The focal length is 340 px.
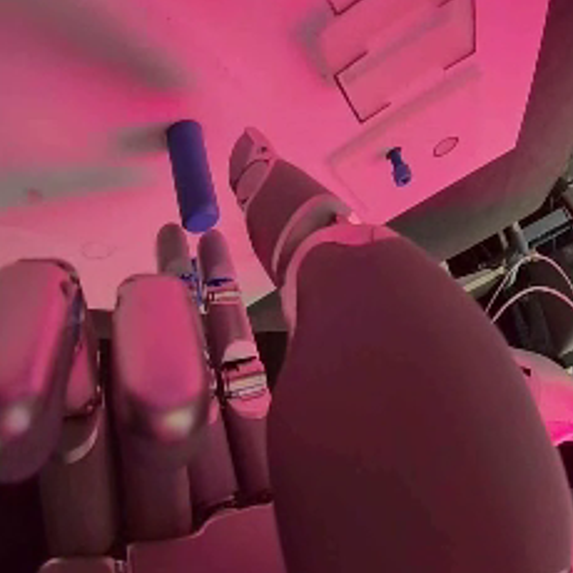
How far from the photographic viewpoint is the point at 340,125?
189 millimetres

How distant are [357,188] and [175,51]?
0.17 meters

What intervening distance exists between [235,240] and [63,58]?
18.1 cm

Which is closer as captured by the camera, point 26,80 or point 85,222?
point 26,80

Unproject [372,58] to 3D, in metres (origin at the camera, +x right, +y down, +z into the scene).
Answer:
(0.036, -0.079, 0.129)

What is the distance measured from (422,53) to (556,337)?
5.348 feet

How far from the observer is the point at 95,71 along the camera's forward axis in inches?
4.19

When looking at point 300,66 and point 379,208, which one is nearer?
point 300,66

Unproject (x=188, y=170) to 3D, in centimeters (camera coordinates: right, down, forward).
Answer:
(-4.0, -3.8, 13.1)

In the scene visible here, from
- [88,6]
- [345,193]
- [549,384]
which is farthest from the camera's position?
[549,384]

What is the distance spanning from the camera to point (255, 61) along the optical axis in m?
0.13

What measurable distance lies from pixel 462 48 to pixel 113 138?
16.5 cm

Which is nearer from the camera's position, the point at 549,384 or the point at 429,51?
the point at 429,51

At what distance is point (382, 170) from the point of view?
0.24m

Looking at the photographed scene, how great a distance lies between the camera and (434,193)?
12.68 inches

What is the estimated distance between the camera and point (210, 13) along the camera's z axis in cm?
10.7

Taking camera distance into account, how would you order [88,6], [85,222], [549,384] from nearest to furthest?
[88,6], [85,222], [549,384]

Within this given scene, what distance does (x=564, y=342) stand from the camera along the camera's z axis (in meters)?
1.19

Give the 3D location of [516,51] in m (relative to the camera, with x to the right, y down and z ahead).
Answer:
(0.147, -0.124, 0.166)

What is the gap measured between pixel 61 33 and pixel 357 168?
192 mm

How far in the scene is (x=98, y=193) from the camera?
16.2 cm

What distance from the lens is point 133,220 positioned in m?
0.20

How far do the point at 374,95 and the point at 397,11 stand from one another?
4.0 centimetres
